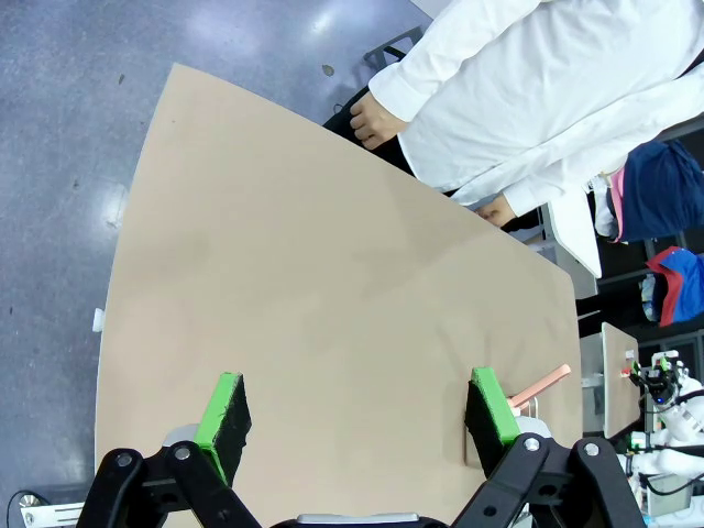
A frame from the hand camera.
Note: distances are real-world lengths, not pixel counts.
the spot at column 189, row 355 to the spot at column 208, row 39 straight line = 153.5 centimeters
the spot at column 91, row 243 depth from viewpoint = 98.8 centimeters
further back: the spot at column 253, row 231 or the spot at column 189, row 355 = the spot at column 253, row 231
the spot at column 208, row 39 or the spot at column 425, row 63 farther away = the spot at column 208, row 39
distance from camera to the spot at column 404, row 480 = 47.8 centimeters
